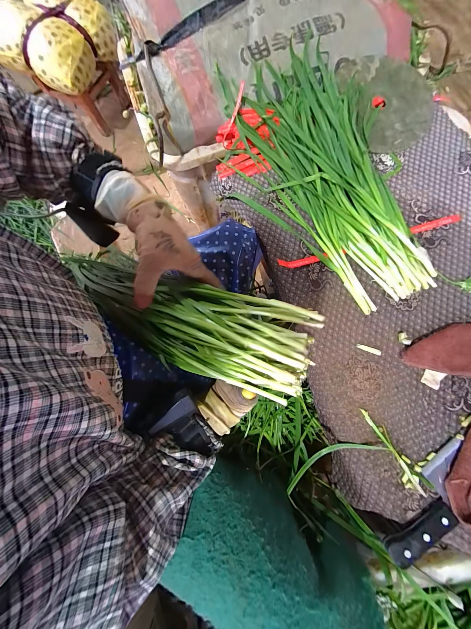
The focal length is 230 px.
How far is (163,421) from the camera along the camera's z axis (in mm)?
293

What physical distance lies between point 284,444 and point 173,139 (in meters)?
0.66

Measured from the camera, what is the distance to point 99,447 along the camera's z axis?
20.9 centimetres

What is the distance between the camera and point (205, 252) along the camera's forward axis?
37.5 centimetres

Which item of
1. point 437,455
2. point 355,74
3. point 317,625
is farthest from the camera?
point 355,74

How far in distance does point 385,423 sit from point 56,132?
53.5 cm

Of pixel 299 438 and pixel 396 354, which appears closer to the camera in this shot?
pixel 396 354

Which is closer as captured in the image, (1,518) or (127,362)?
(1,518)

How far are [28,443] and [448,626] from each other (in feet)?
1.81

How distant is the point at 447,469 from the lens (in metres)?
0.30

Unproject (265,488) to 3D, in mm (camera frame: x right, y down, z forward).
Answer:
(46, 270, 350)

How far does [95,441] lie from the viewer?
20.1 centimetres

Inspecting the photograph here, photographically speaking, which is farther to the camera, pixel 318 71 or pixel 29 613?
pixel 318 71

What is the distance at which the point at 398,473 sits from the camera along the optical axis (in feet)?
1.02

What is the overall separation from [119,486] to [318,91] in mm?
698

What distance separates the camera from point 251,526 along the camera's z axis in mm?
290

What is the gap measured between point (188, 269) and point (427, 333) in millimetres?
370

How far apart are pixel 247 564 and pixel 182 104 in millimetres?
733

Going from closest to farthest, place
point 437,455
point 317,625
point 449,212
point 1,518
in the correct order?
point 1,518
point 317,625
point 437,455
point 449,212

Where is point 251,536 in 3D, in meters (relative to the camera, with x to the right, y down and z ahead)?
(0.020, 0.276, 0.282)

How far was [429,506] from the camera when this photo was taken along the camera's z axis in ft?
0.98

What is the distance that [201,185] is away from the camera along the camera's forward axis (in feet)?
1.98

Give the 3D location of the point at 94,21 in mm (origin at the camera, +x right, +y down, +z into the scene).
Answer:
(-480, -1001, 771)
